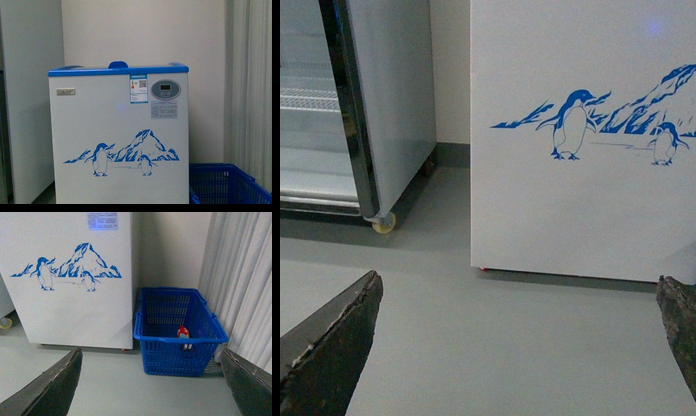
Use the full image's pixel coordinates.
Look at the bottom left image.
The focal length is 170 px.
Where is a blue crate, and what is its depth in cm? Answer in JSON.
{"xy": [179, 353], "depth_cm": 67.7}
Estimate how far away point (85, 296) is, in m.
0.684
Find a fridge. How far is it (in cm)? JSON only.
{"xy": [68, 276], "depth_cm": 64.1}
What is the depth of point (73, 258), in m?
0.603
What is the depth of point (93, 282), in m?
0.650
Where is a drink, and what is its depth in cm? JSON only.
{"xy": [183, 331], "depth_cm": 88.5}
